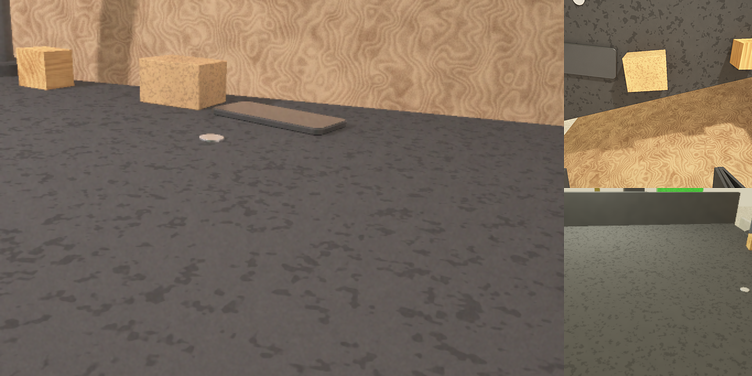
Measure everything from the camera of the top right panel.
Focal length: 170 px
What depth does the camera see the phone at (584, 60) at? -> about 38.1cm
Depth comparison between the point at (588, 125) and the cube at (750, 53): which is farther? -> the point at (588, 125)
Distance, the cube at (750, 53) to the box at (645, 70)? -> about 20.3cm
What is the distance between the camera and the point at (740, 123)? -> about 62.9cm
The box at (645, 70) nearer to the lens than the point at (619, 139)? Answer yes or no. -> yes
is the point at (596, 83) further away than 28cm from cam
Answer yes or no. -> yes
how far away is the point at (739, 119) from the camera in this shot -> about 65.1cm
Any idea how far the point at (619, 139) is from the phone at (584, 60)? -> about 45.3cm
